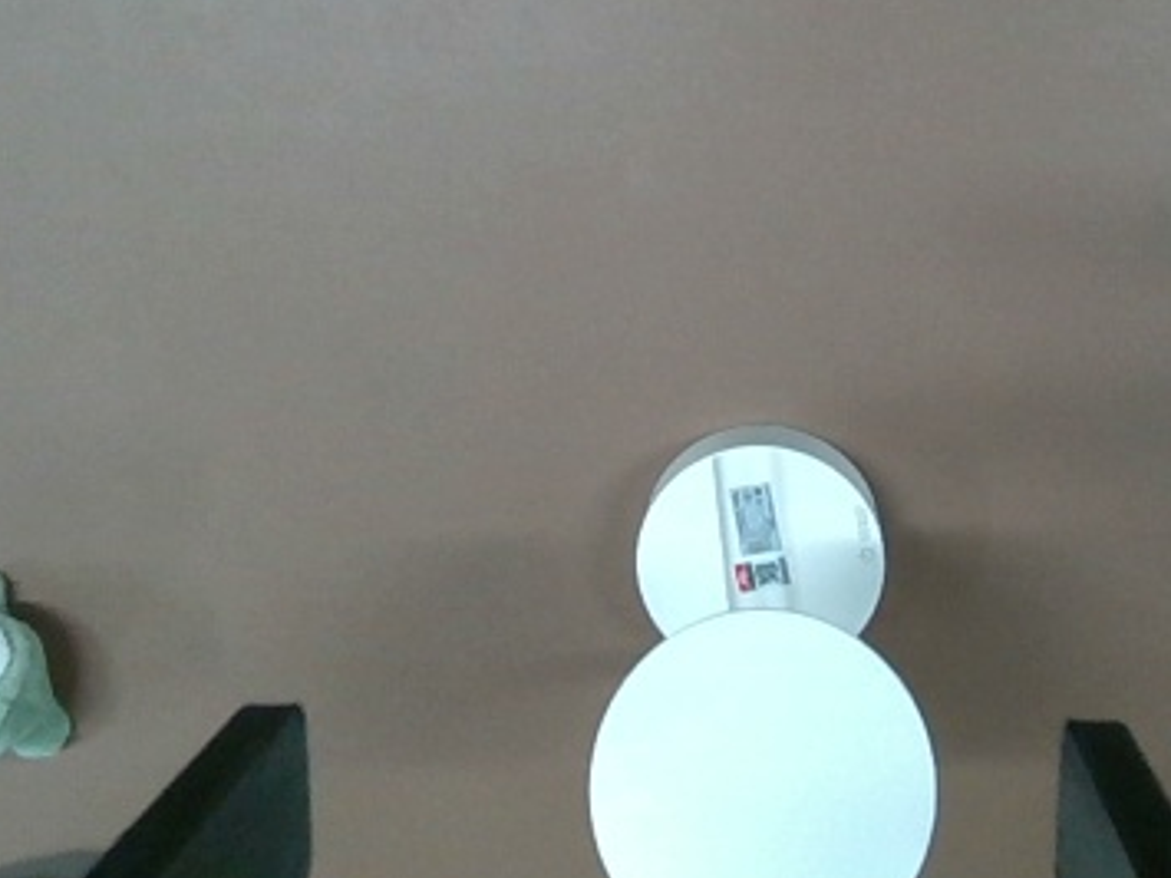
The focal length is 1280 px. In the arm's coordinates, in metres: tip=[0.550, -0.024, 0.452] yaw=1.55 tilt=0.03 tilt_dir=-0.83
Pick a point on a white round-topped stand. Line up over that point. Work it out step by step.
White round-topped stand: at (763, 770)
Spot straight below the gripper: (766, 333)
Gap right in the image ~ 0.001 m
Gap up in the image ~ -0.125 m
Image right, in the arm's axes = (cos(yaw), sin(yaw)) = (cos(1.55), sin(1.55)) = (0.021, 1.000)
Image up, in the arm's axes = (-sin(yaw), cos(yaw)) = (-1.000, 0.021)
Move = gap right * image right + gap up * image up = 0.001 * (0.021, 1.000) + (-0.125) * (-1.000, 0.021) = (0.125, -0.002) m
New position = tip + move = (0.550, -0.024) + (0.125, -0.002) = (0.675, -0.026) m
Length of the move = sqrt(0.125**2 + (-0.002)**2) = 0.125 m
Already lined up (within 0.02 m)? 0.125 >= 0.02, so no
